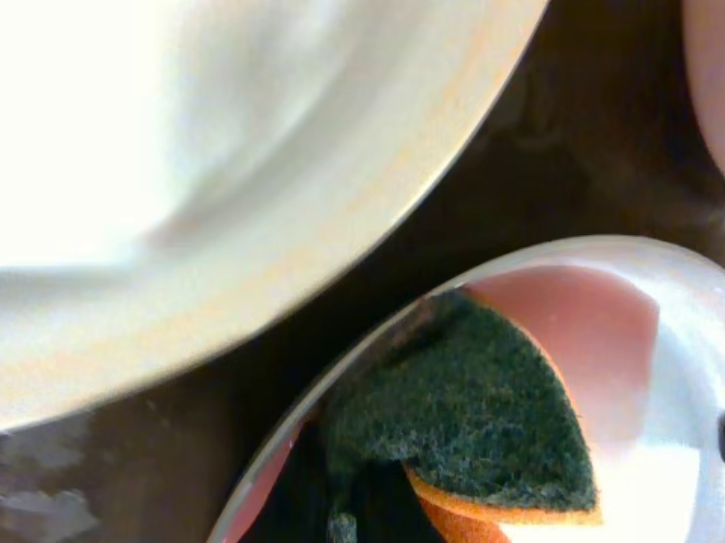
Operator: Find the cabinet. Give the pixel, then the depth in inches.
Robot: I don't see a cabinet.
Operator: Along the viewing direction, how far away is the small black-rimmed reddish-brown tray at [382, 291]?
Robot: I'd need a view that shows the small black-rimmed reddish-brown tray, and this one doesn't.
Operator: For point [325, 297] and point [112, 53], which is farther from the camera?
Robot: In this photo, of point [325, 297] and point [112, 53], the more distant one is point [325, 297].
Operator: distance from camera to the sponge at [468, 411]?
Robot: Relative to the camera, the sponge at [468, 411] sits at a depth of 3.8 in.
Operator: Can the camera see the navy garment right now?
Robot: No.
